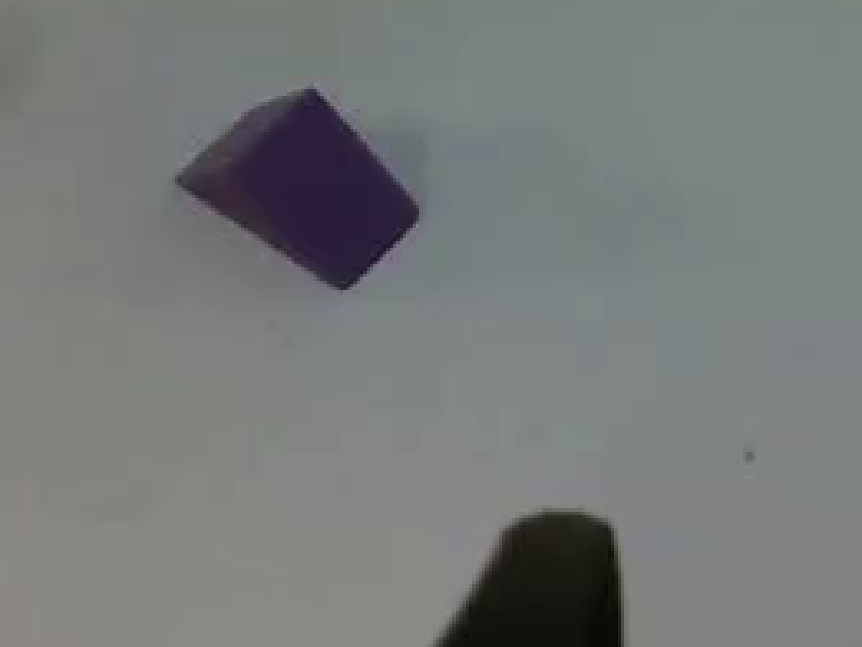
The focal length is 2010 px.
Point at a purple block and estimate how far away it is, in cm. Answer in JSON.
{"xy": [288, 173], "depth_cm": 46.5}
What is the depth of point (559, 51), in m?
0.52
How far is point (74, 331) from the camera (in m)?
0.47
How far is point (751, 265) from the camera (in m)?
0.47
